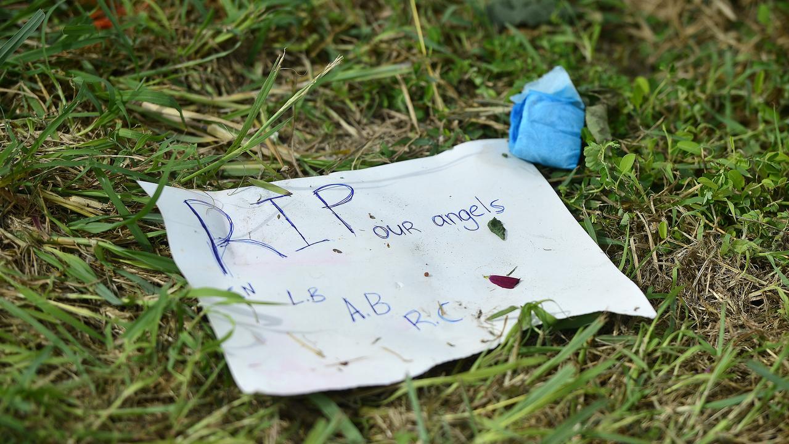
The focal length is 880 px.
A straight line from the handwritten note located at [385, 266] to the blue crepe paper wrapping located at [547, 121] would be 184 millimeters long.
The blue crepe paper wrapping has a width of 56 millimeters.
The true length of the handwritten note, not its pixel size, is 270 millimeters.
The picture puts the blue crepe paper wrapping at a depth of 674 millimeters.
